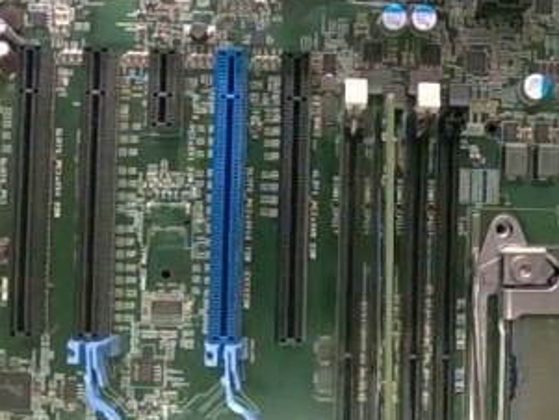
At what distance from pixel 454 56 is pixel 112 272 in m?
0.13

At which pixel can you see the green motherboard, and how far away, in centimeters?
(169, 261), 23.7 centimeters

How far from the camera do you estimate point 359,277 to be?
23.2 cm

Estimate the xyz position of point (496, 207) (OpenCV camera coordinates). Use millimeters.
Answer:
(70, -1, 231)

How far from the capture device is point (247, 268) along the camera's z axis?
235 mm

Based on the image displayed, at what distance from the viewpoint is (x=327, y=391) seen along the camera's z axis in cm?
23.3

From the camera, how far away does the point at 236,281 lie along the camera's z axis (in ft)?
0.76

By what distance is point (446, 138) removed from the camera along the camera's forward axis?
0.23 meters

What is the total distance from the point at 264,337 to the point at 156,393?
0.126 feet

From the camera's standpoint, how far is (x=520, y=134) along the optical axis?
23.1 centimetres

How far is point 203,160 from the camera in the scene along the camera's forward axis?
238 mm

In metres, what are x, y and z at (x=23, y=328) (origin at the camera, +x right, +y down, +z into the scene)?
(-0.078, 0.036, 0.233)

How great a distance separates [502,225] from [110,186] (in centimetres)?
12.6

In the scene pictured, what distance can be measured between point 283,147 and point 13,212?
0.278 feet

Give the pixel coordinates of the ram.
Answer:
[390, 296]

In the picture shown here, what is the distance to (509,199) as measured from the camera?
231 millimetres
